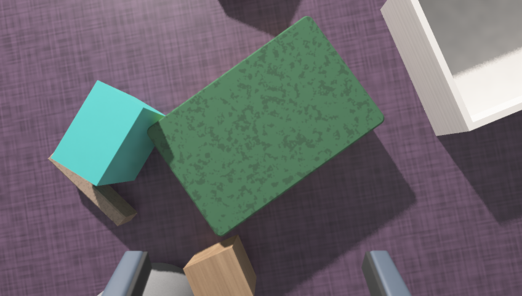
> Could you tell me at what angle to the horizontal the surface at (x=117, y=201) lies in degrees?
90°
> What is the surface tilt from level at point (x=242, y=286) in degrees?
0°
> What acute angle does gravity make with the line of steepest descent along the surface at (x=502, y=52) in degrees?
90°
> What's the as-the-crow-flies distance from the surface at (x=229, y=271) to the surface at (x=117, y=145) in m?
0.090 m
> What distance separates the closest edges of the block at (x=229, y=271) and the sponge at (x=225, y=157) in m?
0.007 m
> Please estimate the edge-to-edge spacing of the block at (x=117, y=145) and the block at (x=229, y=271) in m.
0.062 m
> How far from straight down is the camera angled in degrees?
3°
